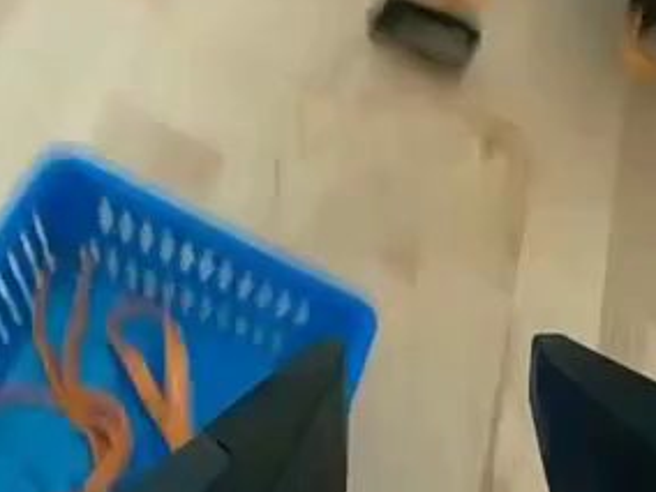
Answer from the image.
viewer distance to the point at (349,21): 13.9 inches
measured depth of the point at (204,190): 11.8 inches
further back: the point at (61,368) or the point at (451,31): The point at (451,31)
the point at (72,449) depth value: 9.8 inches
